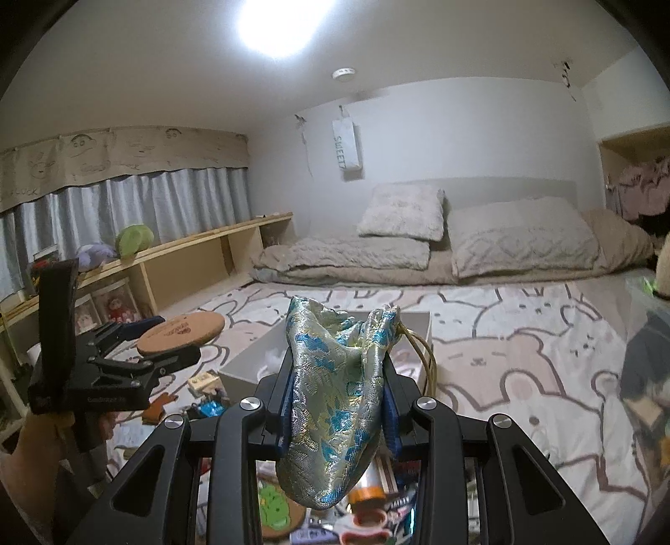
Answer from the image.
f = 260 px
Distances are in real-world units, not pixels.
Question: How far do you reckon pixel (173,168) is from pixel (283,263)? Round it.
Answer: About 82 centimetres.

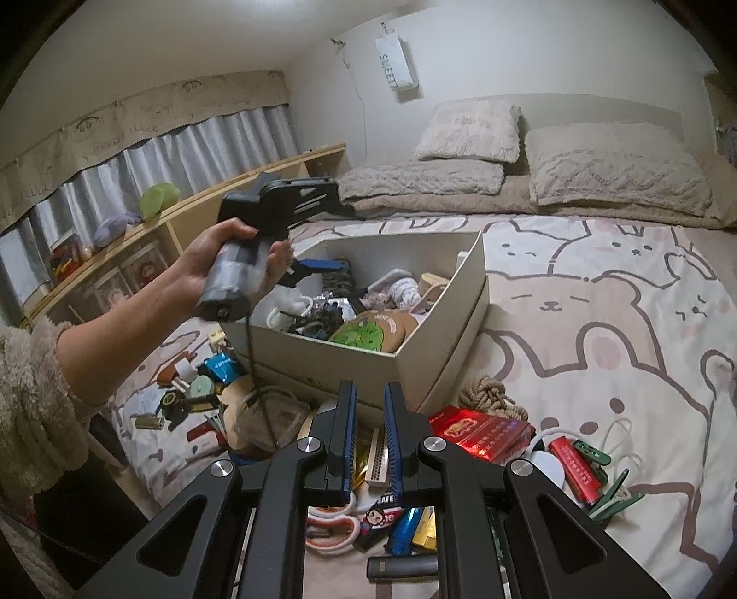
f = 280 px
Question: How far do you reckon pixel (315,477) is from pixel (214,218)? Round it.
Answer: About 133 centimetres.

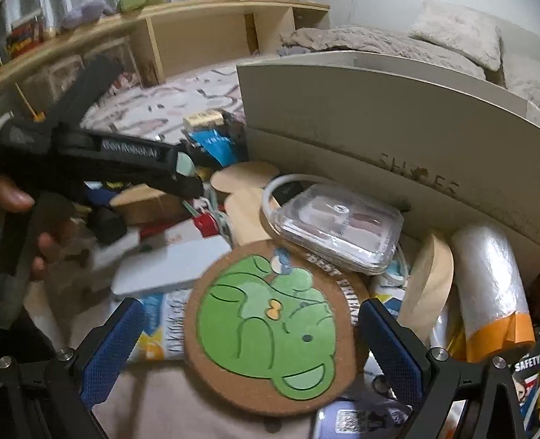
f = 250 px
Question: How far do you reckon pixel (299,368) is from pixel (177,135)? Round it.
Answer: About 39 centimetres.

